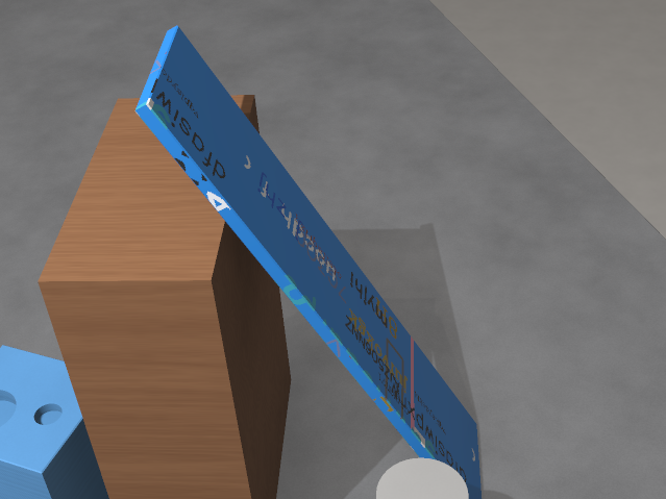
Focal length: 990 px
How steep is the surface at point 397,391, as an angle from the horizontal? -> 62 degrees
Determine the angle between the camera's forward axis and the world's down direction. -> 51 degrees
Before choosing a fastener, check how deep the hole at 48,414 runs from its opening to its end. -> 5 mm
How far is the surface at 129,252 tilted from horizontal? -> 0 degrees
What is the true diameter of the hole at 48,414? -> 12 mm
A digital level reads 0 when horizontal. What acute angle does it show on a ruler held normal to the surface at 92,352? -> 0 degrees
